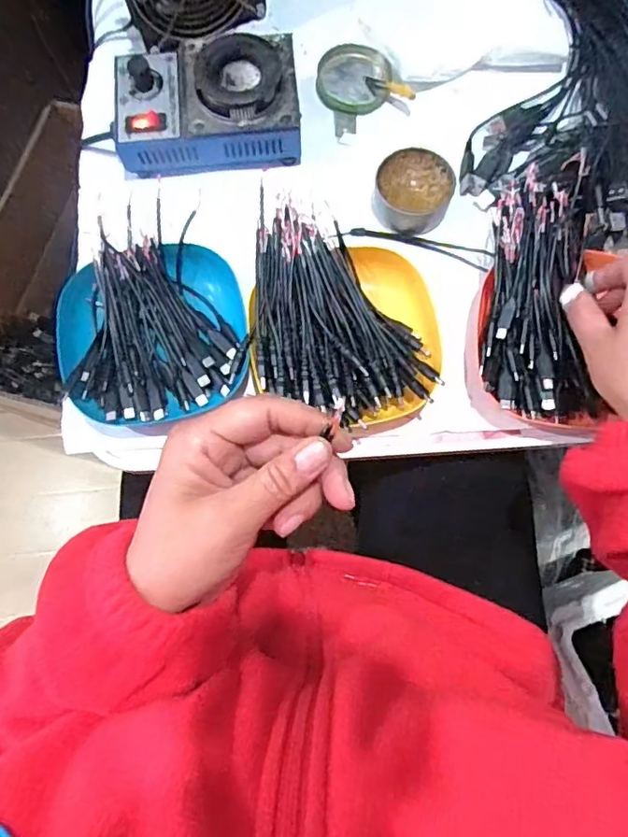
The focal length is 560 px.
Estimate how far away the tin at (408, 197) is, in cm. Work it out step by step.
Edges: (412, 147), (412, 235)
True span: about 7.3 cm
Span in the image = 235 - 147 = 88 px
Distance = focal length * true span / span in the image = 560 * 7.3 / 88 = 46.5 cm
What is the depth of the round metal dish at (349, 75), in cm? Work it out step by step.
Edges: (315, 80), (392, 80)
True span: about 6.8 cm
Span in the image = 392 - 315 = 77 px
Distance = focal length * true span / span in the image = 560 * 6.8 / 77 = 49.5 cm
